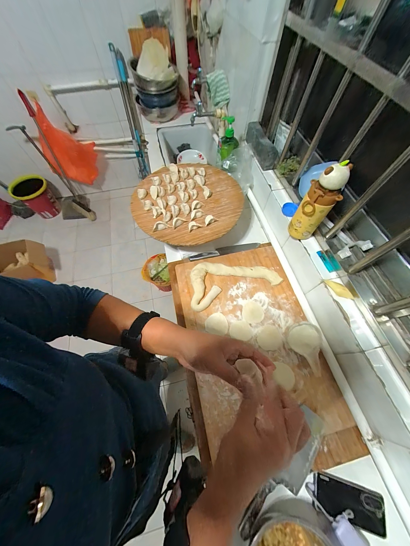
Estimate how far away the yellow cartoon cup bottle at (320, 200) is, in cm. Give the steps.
Opposite edges: (351, 163), (289, 235)
Real size ≈ 26.6 cm
Apparent size = √((351 - 289)² + (235 - 163)²) = 95 px
Focal length ≈ 190 px
Depth = focal length × real size / apparent size = 190 × 26.6 / 95 = 53.2 cm
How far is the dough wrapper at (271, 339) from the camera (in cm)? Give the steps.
Opposite edges: (256, 337), (283, 337)
Real size ≈ 8.7 cm
Apparent size = 283 - 256 = 27 px
Depth = focal length × real size / apparent size = 190 × 8.7 / 27 = 61.2 cm
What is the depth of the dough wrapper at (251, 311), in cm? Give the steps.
Opposite edges: (253, 300), (253, 325)
Real size ≈ 8.4 cm
Apparent size = 325 - 300 = 25 px
Depth = focal length × real size / apparent size = 190 × 8.4 / 25 = 63.8 cm
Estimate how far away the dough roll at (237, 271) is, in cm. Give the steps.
Opposite edges: (190, 305), (278, 274)
Real size ≈ 33.9 cm
Apparent size = √((278 - 190)² + (305 - 274)²) = 93 px
Depth = focal length × real size / apparent size = 190 × 33.9 / 93 = 69.3 cm
